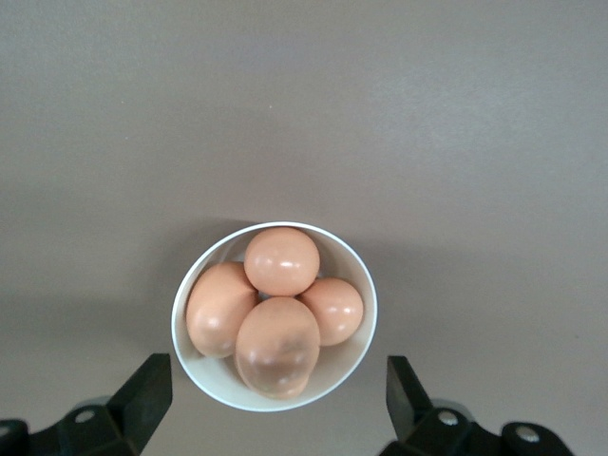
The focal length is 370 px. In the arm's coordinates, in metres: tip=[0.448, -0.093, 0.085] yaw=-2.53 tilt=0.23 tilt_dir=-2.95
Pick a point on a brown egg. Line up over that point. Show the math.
Brown egg: at (281, 256)
Where the gripper would land: (275, 340)
Gap right in the picture: about 0.008 m
Gap up in the picture: about 0.036 m
Picture right, in the arm's axes = (cos(yaw), sin(yaw)) = (cos(-2.53), sin(-2.53)) = (-0.819, -0.574)
Picture up, in the arm's axes = (-sin(yaw), cos(yaw)) = (0.574, -0.819)
Move = gap right * picture right + gap up * picture up = 0.008 * (-0.819, -0.574) + 0.036 * (0.574, -0.819) = (0.014, -0.034) m
Goal = tip + move = (0.448, -0.093) + (0.014, -0.034) = (0.462, -0.127) m
Distance to move = sqrt(0.014^2 + (-0.034)^2) = 0.037 m
Lined up before moving (within 0.02 m)? 0.037 >= 0.02, so no
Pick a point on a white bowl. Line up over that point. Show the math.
White bowl: at (214, 375)
Where the gripper would land: (275, 340)
Gap right in the picture: about -0.034 m
Gap up in the picture: about -0.037 m
Picture right, in the arm's axes = (cos(yaw), sin(yaw)) = (cos(-2.53), sin(-2.53)) = (-0.819, -0.574)
Picture up, in the arm's axes = (-sin(yaw), cos(yaw)) = (0.574, -0.819)
Move = gap right * picture right + gap up * picture up = -0.034 * (-0.819, -0.574) + (-0.037) * (0.574, -0.819) = (0.007, 0.050) m
Goal = tip + move = (0.448, -0.093) + (0.007, 0.050) = (0.455, -0.043) m
Distance to move = sqrt(0.007^2 + 0.050^2) = 0.050 m
Lined up before moving (within 0.02 m)? 0.050 >= 0.02, so no
